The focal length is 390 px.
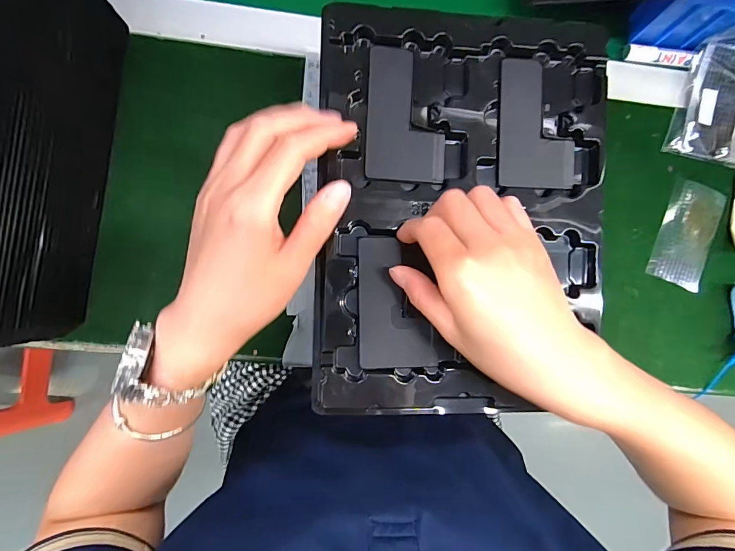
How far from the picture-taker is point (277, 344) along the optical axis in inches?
14.99

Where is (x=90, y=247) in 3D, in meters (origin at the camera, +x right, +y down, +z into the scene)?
(-0.251, -0.025, 0.373)

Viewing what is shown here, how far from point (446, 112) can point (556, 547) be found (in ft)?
0.972

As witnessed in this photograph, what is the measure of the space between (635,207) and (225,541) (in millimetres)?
464

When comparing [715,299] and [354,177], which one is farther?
[715,299]

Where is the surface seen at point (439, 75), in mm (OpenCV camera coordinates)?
(55, -149, 297)

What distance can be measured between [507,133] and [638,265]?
0.227 meters

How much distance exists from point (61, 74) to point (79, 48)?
0.030m

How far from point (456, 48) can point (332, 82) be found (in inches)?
3.69

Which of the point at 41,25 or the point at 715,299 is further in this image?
the point at 715,299

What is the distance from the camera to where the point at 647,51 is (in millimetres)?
393

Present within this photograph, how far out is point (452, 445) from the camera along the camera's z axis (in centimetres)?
31.7

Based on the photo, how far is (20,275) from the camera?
0.304m

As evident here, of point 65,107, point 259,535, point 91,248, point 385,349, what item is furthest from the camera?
point 91,248

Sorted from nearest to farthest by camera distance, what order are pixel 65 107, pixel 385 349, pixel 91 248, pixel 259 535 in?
1. pixel 259 535
2. pixel 385 349
3. pixel 65 107
4. pixel 91 248

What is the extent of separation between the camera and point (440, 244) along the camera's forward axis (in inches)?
9.06

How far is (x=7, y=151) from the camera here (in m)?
0.283

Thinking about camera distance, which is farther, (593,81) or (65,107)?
(65,107)

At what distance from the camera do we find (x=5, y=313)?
0.294m

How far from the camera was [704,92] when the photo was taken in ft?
1.298

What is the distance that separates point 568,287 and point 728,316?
0.256 m

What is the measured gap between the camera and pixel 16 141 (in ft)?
0.947

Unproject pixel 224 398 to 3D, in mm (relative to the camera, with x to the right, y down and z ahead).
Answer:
(-188, 165, 530)
